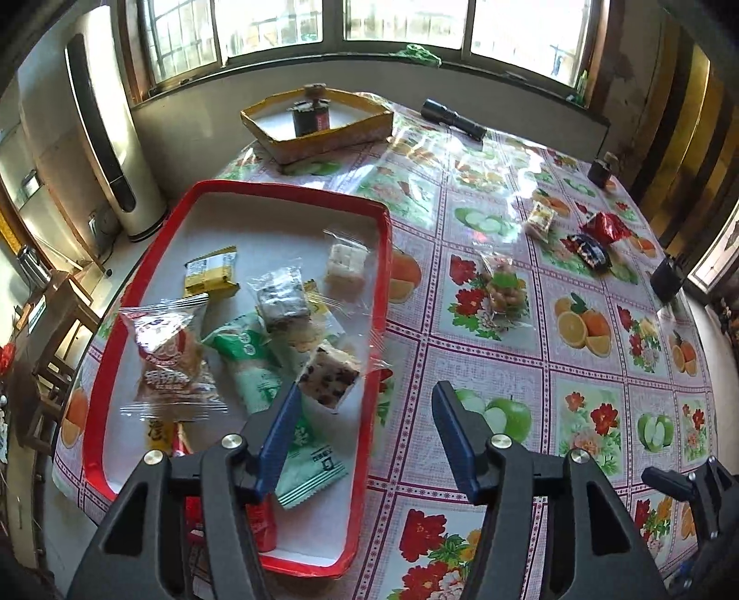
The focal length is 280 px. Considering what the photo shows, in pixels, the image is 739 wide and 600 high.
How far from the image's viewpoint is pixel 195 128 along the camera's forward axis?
1166mm

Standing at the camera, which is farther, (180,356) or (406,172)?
(406,172)

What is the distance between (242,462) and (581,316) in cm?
33.5

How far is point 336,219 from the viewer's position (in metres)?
0.255

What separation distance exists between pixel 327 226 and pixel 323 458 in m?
0.193

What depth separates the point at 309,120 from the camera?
13.62 inches

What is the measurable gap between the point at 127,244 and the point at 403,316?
212.8cm

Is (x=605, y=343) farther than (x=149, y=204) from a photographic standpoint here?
No

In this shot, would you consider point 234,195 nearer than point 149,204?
Yes

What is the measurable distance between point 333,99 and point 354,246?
0.445 meters

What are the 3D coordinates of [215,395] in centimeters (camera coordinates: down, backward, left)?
(5.0, -14.9, 9.1)

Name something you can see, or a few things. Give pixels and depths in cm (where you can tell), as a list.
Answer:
- shallow yellow cardboard box (339, 139): 33.4 cm
- wooden stool (55, 332)
- black flashlight (453, 118): 49.6 cm
- windows (406, 21)
- tall white tower appliance (109, 139)

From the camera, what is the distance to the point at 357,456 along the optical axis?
15.8 centimetres

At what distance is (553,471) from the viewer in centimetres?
6.1

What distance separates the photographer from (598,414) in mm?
191

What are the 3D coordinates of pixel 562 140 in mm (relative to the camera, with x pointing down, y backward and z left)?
(-821, -932, -937)

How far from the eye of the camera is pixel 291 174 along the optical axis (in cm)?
31.8

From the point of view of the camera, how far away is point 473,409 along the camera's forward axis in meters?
0.202
